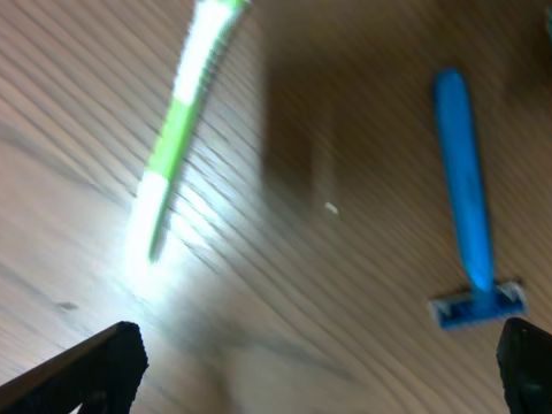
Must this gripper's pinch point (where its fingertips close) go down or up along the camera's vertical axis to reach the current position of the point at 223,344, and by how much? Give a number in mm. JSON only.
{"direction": "down", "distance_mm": 36}

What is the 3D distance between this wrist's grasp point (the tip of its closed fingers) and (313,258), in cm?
7.9

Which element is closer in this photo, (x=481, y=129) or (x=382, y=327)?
(x=481, y=129)

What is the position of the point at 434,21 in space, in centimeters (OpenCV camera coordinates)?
(6.0, -7.1, 13.6)

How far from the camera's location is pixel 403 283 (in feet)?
0.568

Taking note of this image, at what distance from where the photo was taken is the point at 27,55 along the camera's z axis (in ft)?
0.504

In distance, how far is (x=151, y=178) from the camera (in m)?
0.165

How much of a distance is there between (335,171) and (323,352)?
3.73 inches

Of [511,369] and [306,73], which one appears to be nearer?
[511,369]

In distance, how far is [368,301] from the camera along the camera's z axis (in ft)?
0.584

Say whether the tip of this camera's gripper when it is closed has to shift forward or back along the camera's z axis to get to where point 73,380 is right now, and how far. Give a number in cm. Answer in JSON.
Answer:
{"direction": "back", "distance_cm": 2.2}

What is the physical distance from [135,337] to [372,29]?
130 mm

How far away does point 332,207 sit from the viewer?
0.164m

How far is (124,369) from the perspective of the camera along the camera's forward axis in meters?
0.089

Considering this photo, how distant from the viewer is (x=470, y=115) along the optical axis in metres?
0.138

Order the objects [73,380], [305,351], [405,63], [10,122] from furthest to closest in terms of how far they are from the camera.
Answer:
[305,351] → [10,122] → [405,63] → [73,380]

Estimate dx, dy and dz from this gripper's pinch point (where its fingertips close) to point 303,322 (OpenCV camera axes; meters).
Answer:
(0.005, 0.023, 0.090)

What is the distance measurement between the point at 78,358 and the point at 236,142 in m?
0.101

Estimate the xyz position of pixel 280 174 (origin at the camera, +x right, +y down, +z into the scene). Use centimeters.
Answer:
(0.2, -1.4, 16.1)

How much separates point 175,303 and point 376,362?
106mm

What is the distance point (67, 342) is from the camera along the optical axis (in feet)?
0.651

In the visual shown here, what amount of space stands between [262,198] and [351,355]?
9.5 centimetres

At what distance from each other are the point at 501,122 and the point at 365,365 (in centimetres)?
13.4

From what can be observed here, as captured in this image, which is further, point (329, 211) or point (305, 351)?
point (305, 351)

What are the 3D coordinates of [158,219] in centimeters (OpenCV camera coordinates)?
(-5.2, 0.5, 17.2)

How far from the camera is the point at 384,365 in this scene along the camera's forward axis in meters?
0.190

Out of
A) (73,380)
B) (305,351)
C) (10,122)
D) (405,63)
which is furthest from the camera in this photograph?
(305,351)
